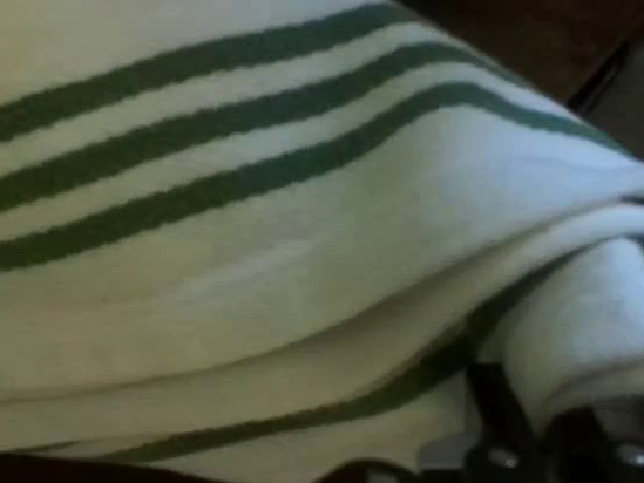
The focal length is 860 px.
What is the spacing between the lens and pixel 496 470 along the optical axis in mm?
120

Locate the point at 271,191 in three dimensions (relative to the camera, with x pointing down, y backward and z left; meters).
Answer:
(-0.009, -0.168, 0.010)

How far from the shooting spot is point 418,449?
0.173m

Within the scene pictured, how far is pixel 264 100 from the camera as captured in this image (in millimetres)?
171

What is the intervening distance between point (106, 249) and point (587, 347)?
9.3 centimetres

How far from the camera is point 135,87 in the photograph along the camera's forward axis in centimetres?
17.0

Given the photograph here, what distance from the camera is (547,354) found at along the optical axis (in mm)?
147

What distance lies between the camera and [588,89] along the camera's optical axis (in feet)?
1.299

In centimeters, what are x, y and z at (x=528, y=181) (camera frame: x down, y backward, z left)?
(-1.1, -15.6, -3.8)

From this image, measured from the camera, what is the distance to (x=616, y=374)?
14.3 cm

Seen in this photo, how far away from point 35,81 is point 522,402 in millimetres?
109

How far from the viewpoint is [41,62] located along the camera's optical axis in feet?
0.560

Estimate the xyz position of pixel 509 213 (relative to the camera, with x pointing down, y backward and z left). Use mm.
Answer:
(-5, -153, -33)

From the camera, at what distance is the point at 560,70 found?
39.5cm

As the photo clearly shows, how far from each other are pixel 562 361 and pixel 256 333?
0.057 metres

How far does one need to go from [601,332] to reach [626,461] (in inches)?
1.07
